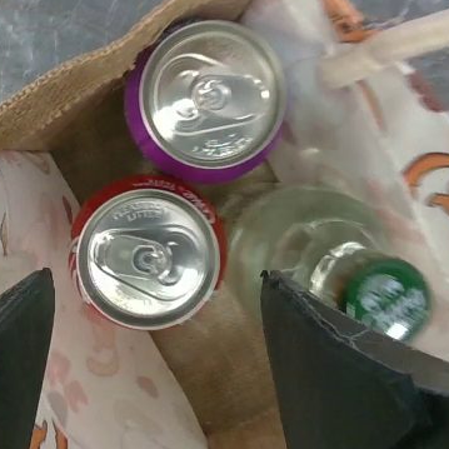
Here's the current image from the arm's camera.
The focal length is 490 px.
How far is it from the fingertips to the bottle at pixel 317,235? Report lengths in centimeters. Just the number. 6
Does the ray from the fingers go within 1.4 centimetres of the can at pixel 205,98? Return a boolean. false
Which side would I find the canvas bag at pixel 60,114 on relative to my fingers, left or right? left
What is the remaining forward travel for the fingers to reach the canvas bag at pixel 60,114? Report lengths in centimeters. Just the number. 6
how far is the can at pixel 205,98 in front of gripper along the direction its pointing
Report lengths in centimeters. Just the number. 7
